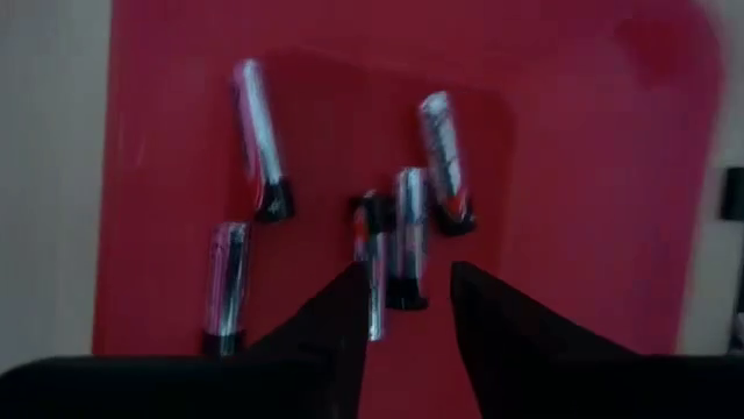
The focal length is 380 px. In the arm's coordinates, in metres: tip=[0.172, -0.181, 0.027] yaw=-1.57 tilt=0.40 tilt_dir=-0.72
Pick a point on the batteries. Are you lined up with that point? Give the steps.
Batteries: at (400, 233)
Going straight down, the gripper lands at: (384, 263)
Error right in the picture: about 0.006 m
Error up in the picture: about 0.010 m
Picture right, in the arm's axes = (cos(yaw), sin(yaw)) = (cos(-1.57), sin(-1.57)) = (0.001, -1.000)
Picture up, in the arm's axes = (-sin(yaw), cos(yaw)) = (1.000, 0.001)
Move = error right * picture right + error up * picture up = 0.006 * (0.001, -1.000) + 0.010 * (1.000, 0.001) = (0.010, -0.006) m
Target = tip + move = (0.172, -0.181) + (0.010, -0.006) = (0.182, -0.187) m
Distance to move = sqrt(0.010^2 + (-0.006)^2) = 0.012 m
Lined up (within 0.02 m)? 0.012 < 0.02, so yes
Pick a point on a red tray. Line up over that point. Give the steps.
Red tray: at (581, 210)
Going straight down, the gripper lands at: (384, 263)
Error right in the picture: about 0.085 m
Error up in the picture: about 0.018 m
Picture right, in the arm's axes = (cos(yaw), sin(yaw)) = (cos(-1.57), sin(-1.57)) = (0.001, -1.000)
Picture up, in the arm's axes = (-sin(yaw), cos(yaw)) = (1.000, 0.001)
Move = error right * picture right + error up * picture up = 0.085 * (0.001, -1.000) + 0.018 * (1.000, 0.001) = (0.018, -0.085) m
Target = tip + move = (0.172, -0.181) + (0.018, -0.085) = (0.190, -0.266) m
Distance to move = sqrt(0.018^2 + (-0.085)^2) = 0.087 m
Already lined up (within 0.02 m)? 0.087 >= 0.02, so no
